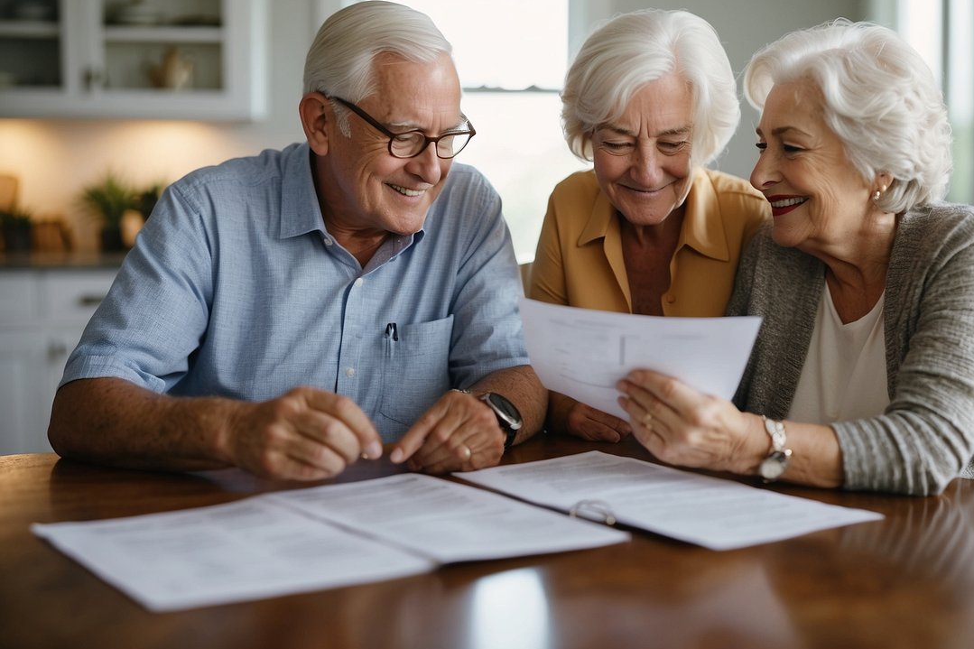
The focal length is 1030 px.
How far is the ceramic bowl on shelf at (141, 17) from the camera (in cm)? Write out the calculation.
Edge pixels: (114, 18), (162, 19)
Physical size ~ 20.1 cm
Size in the image = sqrt((162 - 114)**2 + (19 - 18)**2) = 48 px
Distance = focal length * physical size / size in the image = 1030 * 20.1 / 48 = 431.3 cm
